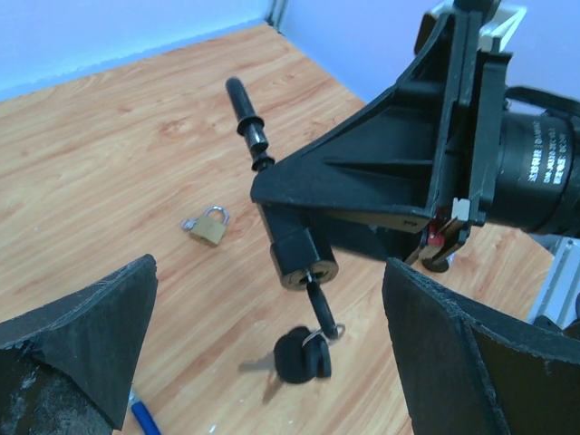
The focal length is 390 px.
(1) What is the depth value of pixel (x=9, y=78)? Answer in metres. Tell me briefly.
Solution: Maybe 0.523 meters.
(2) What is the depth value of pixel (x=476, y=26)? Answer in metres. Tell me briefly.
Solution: Maybe 0.169 meters.
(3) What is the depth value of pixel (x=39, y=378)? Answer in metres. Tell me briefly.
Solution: Maybe 0.071 meters.
